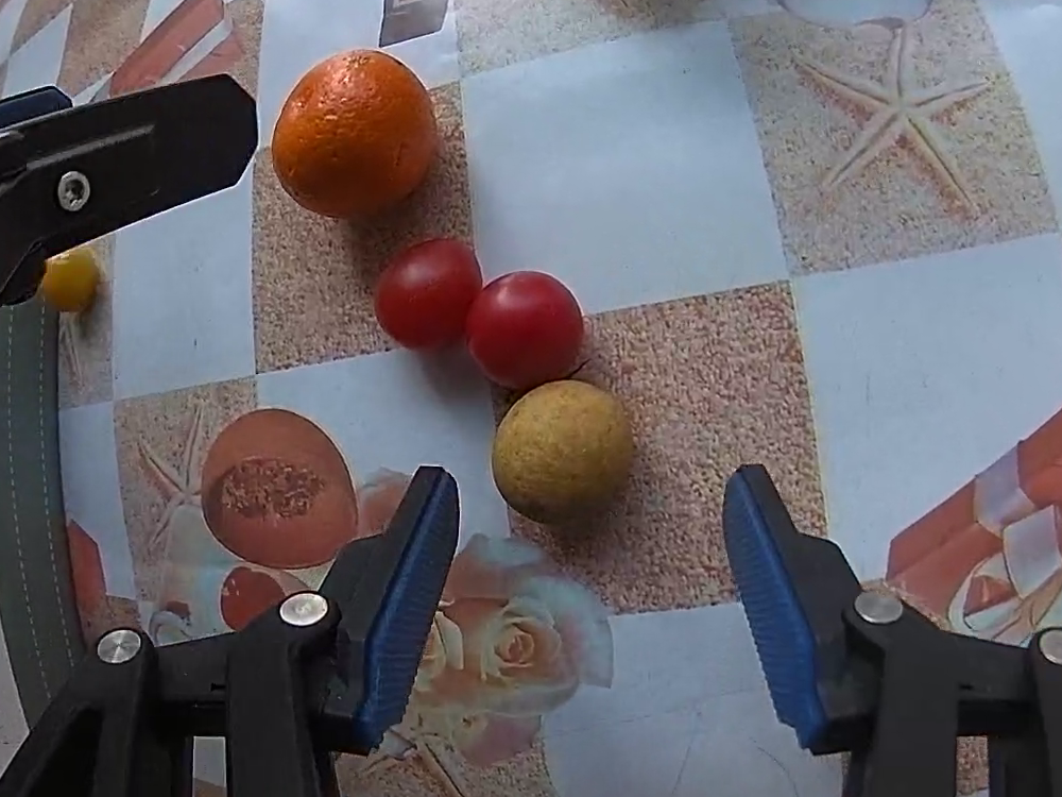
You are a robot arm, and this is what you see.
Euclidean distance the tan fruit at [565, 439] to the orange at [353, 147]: 7 centimeters
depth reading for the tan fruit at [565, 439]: 11 centimeters
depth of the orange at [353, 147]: 12 centimeters
